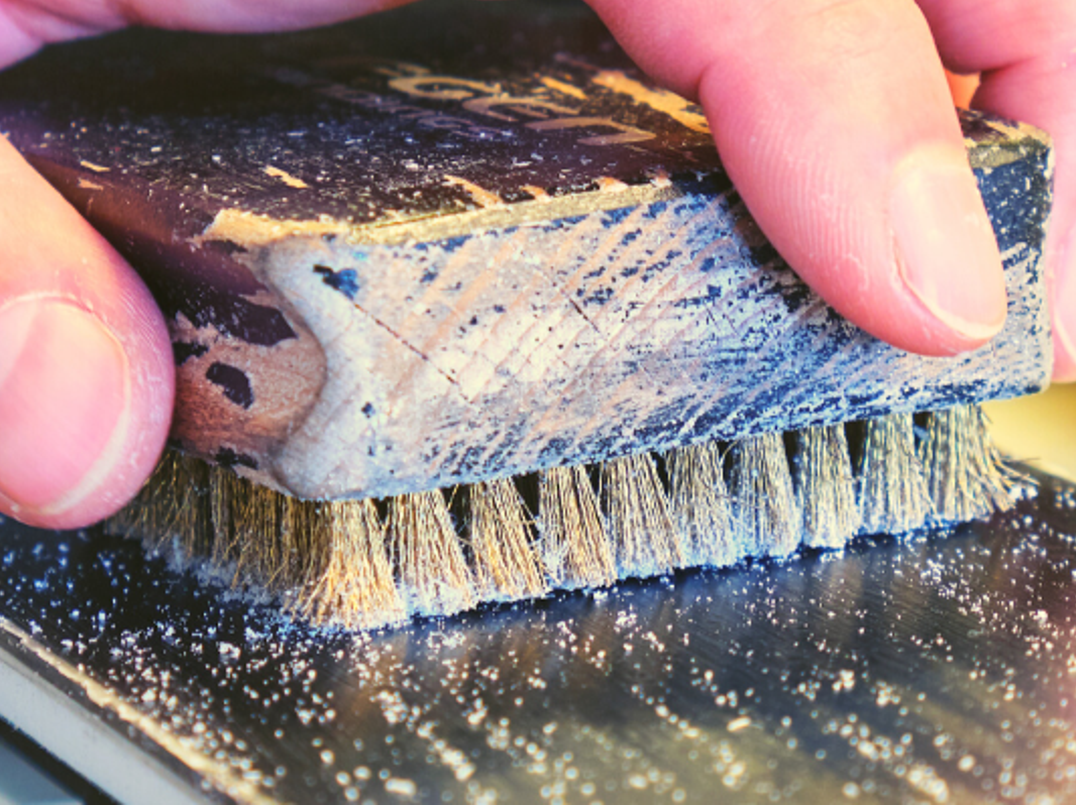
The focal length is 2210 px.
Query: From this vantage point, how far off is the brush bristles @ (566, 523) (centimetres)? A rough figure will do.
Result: 23 centimetres
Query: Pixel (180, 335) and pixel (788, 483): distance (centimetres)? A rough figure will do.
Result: 7 centimetres
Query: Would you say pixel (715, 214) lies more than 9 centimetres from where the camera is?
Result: yes
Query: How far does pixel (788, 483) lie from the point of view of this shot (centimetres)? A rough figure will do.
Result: 24 centimetres
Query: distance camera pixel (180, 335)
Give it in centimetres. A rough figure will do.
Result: 21 centimetres
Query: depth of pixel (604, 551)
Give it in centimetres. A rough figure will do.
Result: 23 centimetres
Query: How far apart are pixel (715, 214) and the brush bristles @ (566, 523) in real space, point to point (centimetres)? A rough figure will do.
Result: 4 centimetres
